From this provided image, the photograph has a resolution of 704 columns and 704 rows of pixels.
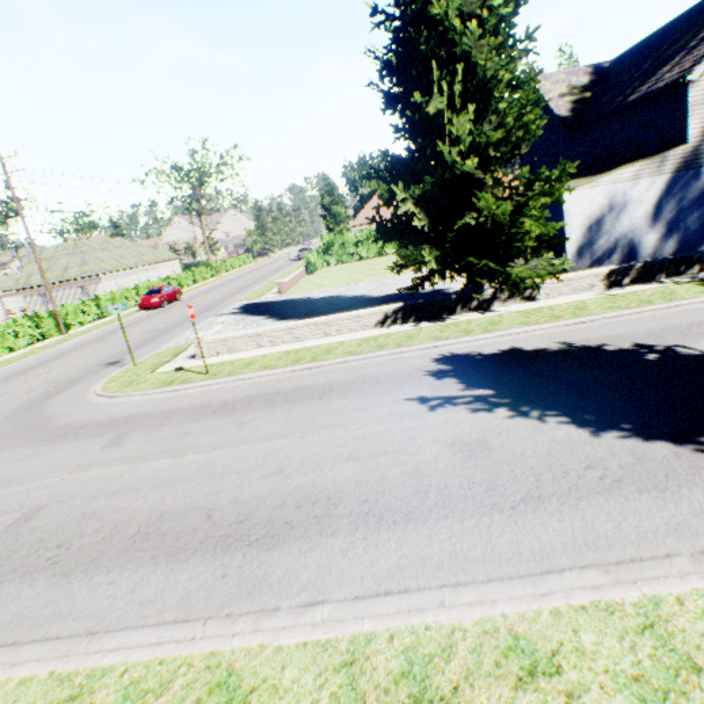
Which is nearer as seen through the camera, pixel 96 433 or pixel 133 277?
pixel 96 433

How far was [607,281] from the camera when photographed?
1478 cm

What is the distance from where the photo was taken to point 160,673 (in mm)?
4431

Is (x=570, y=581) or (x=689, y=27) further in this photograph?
(x=689, y=27)

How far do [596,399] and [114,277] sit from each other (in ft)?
187

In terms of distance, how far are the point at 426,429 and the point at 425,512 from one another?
2.30 m

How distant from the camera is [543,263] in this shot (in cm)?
1426

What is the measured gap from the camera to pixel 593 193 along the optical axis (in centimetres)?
1719

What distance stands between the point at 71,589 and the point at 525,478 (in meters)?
6.32

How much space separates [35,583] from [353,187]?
224 feet

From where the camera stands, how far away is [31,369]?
21179 millimetres

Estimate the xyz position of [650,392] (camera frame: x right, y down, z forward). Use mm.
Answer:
(5450, 730, 7773)

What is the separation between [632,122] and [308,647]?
80.8 feet

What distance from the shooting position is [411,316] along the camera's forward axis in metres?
15.5

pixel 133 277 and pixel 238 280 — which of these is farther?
pixel 133 277

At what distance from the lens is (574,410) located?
772cm

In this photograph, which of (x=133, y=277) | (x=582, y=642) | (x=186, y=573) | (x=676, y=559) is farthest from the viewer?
(x=133, y=277)

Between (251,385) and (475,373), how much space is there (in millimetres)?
6273

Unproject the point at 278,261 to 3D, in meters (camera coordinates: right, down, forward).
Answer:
(-11.94, -15.09, 71.22)

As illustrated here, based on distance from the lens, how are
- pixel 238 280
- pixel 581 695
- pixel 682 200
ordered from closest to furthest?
pixel 581 695, pixel 682 200, pixel 238 280

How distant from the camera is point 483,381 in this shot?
9.67 meters

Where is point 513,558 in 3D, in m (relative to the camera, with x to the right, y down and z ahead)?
(1.84, 2.32, 4.97)

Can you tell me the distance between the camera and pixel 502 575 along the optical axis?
479 cm
